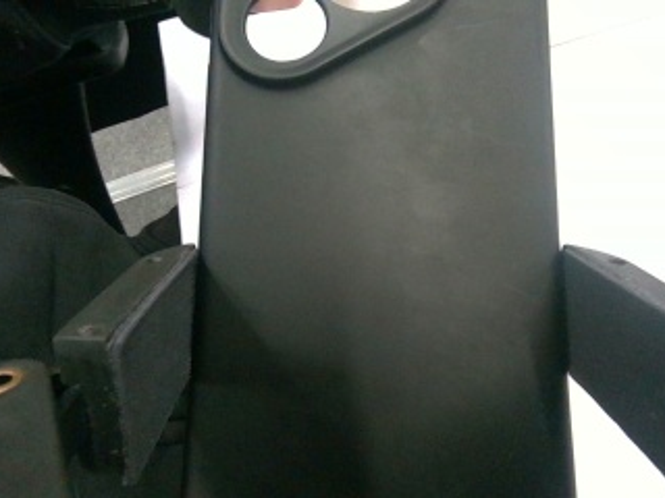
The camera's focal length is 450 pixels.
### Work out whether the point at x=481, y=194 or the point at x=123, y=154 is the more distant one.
point at x=123, y=154

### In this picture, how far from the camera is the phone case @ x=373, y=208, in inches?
3.2

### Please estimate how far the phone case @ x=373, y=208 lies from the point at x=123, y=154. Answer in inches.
61.4

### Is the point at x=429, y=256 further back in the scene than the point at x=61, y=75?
No

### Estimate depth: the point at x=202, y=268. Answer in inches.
3.3

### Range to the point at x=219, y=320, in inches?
3.2

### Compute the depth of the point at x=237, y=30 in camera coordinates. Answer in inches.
3.3

